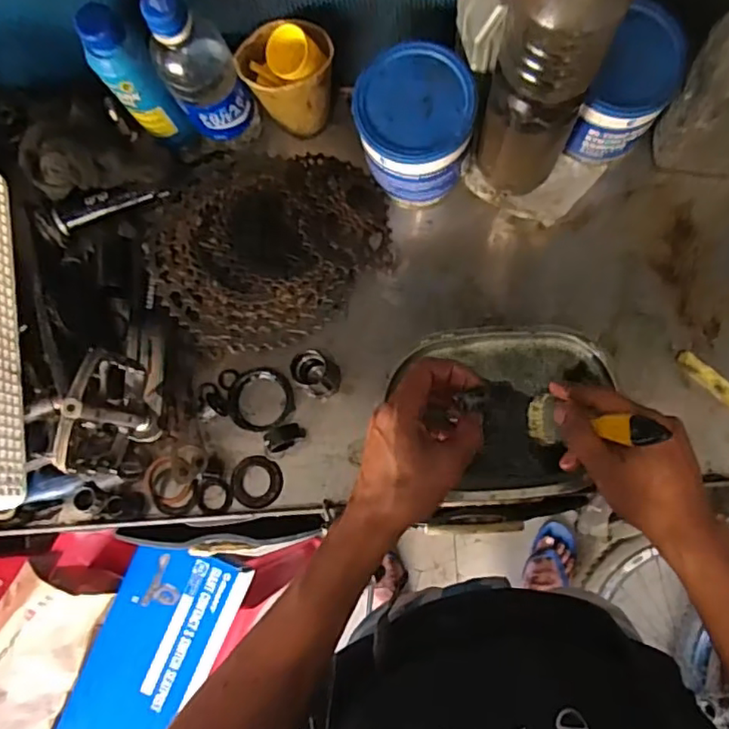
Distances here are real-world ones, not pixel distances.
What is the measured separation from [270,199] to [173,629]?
2.190 feet

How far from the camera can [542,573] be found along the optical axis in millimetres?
1242

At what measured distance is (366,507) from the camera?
0.417 m

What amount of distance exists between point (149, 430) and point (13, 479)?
114mm

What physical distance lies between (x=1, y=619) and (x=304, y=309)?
631 mm

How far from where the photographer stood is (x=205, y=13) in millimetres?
543

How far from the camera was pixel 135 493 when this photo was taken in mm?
588

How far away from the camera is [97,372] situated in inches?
19.28

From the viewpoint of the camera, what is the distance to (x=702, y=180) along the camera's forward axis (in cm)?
57.9

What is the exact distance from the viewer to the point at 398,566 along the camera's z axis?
1.293 m

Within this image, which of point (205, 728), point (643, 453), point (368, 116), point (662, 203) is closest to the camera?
point (205, 728)

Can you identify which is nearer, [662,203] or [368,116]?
[368,116]

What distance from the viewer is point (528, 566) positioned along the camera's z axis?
4.084 ft

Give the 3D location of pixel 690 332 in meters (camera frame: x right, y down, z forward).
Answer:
(0.309, -0.030, 0.549)

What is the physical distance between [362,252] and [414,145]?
0.375 feet

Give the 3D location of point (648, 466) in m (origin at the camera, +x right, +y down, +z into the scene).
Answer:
(0.206, 0.074, 0.412)

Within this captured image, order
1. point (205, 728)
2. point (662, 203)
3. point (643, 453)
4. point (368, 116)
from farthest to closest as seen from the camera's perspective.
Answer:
point (662, 203), point (368, 116), point (643, 453), point (205, 728)

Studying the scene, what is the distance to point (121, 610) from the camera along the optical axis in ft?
3.052

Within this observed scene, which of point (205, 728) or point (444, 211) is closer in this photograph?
point (205, 728)

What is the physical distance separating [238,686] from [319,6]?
54.0cm

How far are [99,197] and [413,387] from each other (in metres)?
0.380

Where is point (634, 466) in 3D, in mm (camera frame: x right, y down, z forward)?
(197, 74, 418)

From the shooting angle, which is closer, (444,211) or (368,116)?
(368,116)
